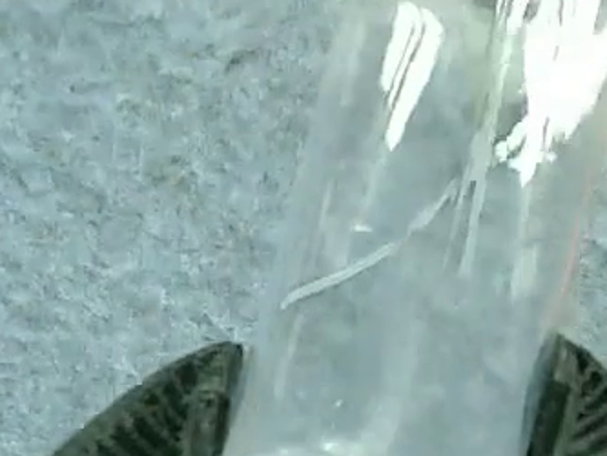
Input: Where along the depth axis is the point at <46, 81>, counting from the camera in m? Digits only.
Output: 0.268
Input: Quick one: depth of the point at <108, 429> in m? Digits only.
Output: 0.104
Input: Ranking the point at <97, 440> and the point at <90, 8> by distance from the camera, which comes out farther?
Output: point at <90, 8>
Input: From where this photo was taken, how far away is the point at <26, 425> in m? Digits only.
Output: 0.272
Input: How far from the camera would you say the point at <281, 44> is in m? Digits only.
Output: 0.269
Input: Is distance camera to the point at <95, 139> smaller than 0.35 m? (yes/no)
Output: Yes.
